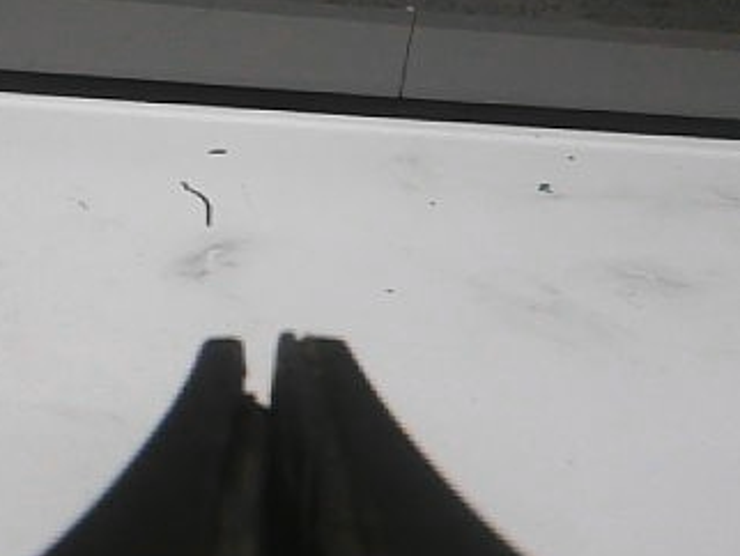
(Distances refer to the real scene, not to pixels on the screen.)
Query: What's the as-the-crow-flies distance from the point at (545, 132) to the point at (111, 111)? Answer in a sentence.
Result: The Euclidean distance from the point at (545, 132) to the point at (111, 111) measures 21.2 centimeters.
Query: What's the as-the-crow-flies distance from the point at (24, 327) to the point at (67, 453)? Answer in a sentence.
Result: The Euclidean distance from the point at (24, 327) to the point at (67, 453) measures 6.3 centimeters.
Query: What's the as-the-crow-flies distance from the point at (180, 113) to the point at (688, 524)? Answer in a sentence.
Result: The Euclidean distance from the point at (180, 113) to the point at (688, 524) measures 29.2 centimeters.
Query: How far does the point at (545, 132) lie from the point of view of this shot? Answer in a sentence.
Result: The camera sees the point at (545, 132) at a depth of 55.8 centimeters.
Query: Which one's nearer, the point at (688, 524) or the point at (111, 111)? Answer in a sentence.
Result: Looking at the point at (688, 524) and the point at (111, 111), the camera sits closer to the point at (688, 524).
